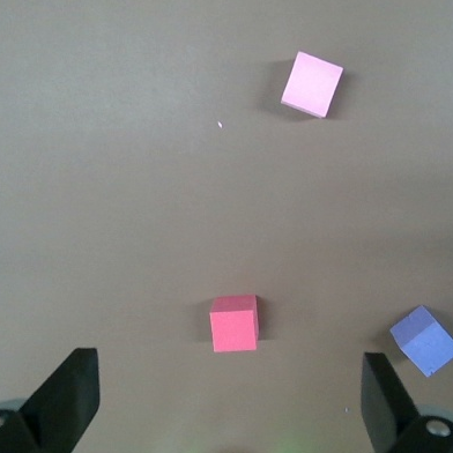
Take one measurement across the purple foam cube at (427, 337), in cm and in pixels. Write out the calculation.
True size ≈ 6.1 cm
Opposite edges: (407, 356), (441, 326)
Apparent size = sqrt((441 - 407)^2 + (356 - 326)^2) = 45 px
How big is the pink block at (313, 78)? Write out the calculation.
True size ≈ 6.4 cm
Opposite edges: (302, 110), (320, 60)
Apparent size = sqrt((320 - 302)^2 + (110 - 60)^2) = 53 px
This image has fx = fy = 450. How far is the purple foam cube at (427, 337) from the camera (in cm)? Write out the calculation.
Distance from the camera = focal length * true size / apparent size = 450 * 6.1 / 45 = 61.0 cm
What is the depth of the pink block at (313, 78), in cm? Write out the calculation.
Distance from the camera = focal length * true size / apparent size = 450 * 6.4 / 53 = 54.3 cm
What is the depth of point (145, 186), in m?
0.65
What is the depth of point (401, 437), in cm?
10.8
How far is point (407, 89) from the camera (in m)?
0.61
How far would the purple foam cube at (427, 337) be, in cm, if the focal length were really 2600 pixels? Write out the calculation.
Distance from the camera = focal length * true size / apparent size = 2600 * 6.1 / 45 = 352.4 cm
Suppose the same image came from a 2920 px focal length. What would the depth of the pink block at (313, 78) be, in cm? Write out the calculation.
Distance from the camera = focal length * true size / apparent size = 2920 * 6.4 / 53 = 352.6 cm
